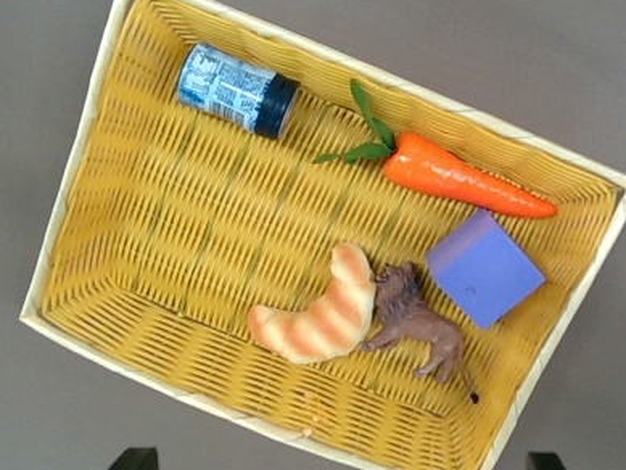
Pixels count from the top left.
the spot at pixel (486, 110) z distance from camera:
48.0 centimetres
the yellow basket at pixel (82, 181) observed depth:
48.3 centimetres
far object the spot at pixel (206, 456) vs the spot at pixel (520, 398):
the spot at pixel (206, 456)
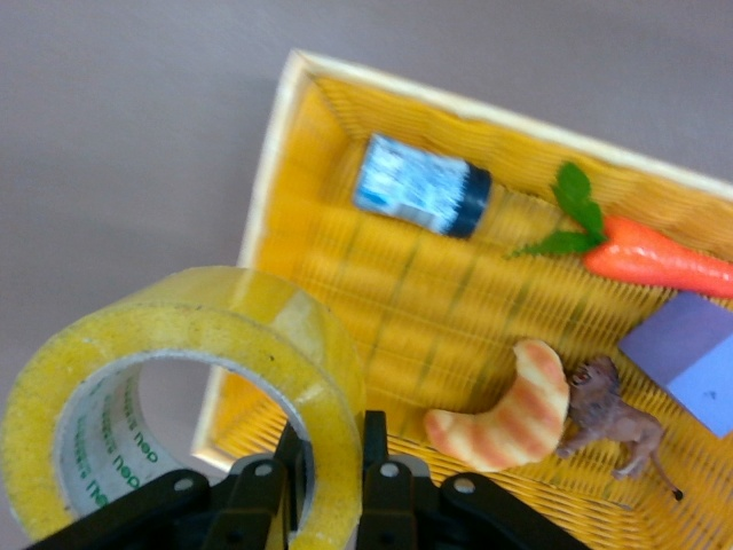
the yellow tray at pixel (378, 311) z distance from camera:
34.1 centimetres
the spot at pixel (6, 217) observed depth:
34.0 centimetres
